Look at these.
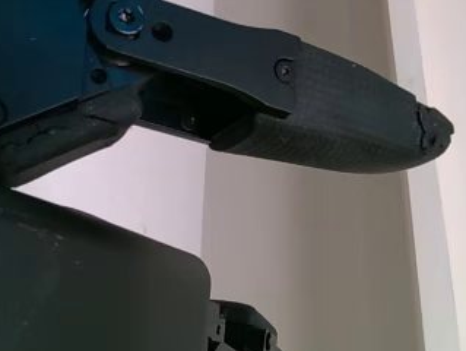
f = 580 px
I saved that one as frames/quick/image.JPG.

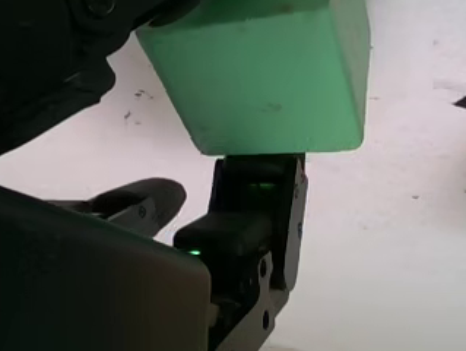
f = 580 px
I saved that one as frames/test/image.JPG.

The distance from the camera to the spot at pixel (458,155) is 26.1cm.
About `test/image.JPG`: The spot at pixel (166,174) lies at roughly 33.2cm from the camera.
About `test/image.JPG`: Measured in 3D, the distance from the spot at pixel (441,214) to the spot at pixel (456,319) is 23.0cm.
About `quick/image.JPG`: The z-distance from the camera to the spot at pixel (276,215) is 71.5cm.
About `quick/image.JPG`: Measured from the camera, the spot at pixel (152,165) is 57.6cm away.
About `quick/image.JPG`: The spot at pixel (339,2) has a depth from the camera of 82.3cm.
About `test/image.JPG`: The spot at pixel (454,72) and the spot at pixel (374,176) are 9.3cm apart.
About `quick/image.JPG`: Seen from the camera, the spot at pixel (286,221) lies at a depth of 71.0cm.
